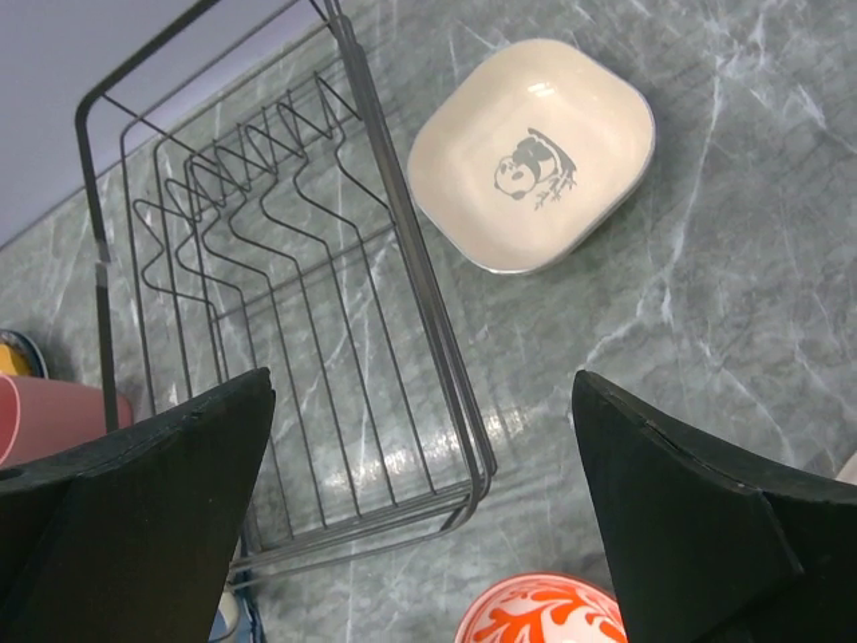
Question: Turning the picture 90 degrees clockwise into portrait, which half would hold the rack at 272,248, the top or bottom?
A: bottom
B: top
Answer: B

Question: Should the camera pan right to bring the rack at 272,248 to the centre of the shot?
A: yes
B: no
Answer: B

